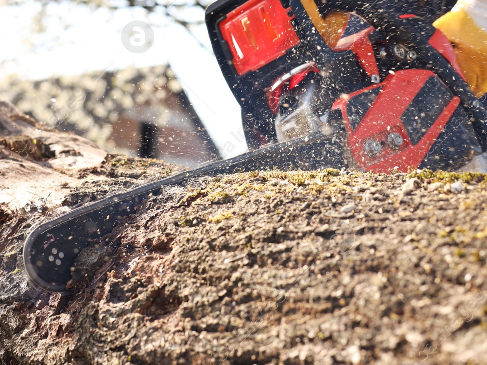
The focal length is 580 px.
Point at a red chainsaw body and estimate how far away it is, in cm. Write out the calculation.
Location: (299, 56)
Opposite edges: (208, 20), (443, 128)
Size in pixels = √((443 − 208)² + (128 − 20)²) = 259 px
True size ≈ 28.9 cm
Distance = focal length × true size / size in pixels = 580 × 28.9 / 259 = 64.7 cm
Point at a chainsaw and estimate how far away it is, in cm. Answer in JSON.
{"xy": [315, 106], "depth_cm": 63.3}
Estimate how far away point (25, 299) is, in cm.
48.2
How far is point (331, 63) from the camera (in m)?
0.633
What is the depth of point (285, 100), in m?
0.677
